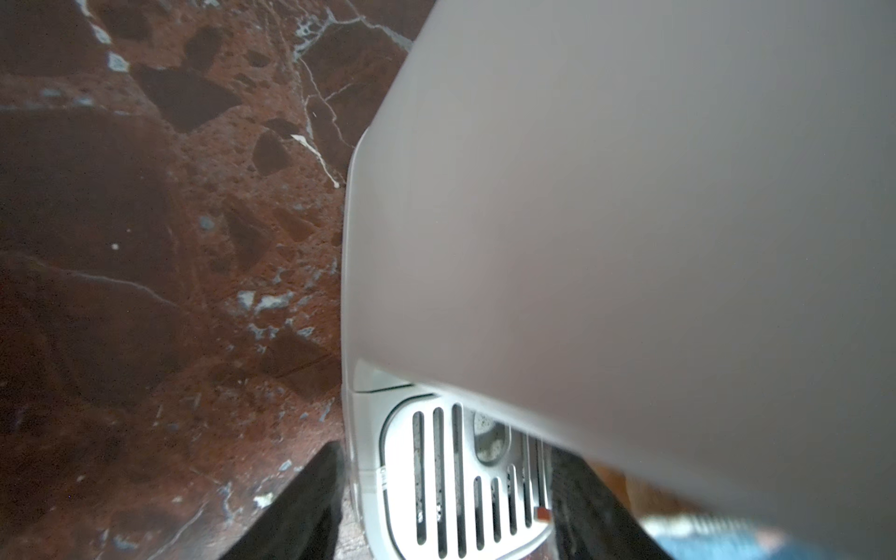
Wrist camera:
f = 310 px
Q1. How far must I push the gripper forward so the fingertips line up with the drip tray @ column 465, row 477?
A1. 30mm or so.

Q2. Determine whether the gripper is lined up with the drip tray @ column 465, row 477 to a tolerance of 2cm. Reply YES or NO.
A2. NO

